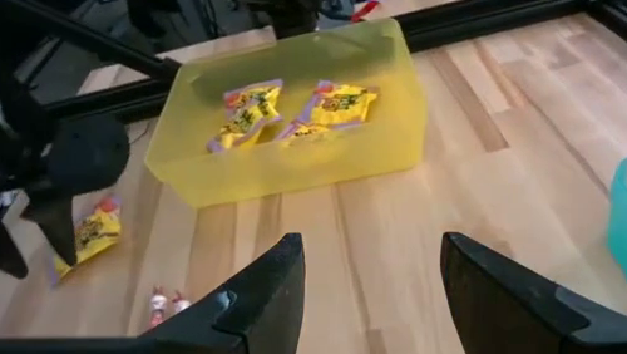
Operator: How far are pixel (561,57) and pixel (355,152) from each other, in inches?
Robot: 11.1in
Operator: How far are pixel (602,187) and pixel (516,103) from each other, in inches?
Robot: 5.1in
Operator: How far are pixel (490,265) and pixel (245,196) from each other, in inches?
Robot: 13.0in
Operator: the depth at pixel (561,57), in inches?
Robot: 17.5in
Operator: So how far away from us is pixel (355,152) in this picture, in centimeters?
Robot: 36.3cm
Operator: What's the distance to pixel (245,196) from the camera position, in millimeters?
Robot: 399mm
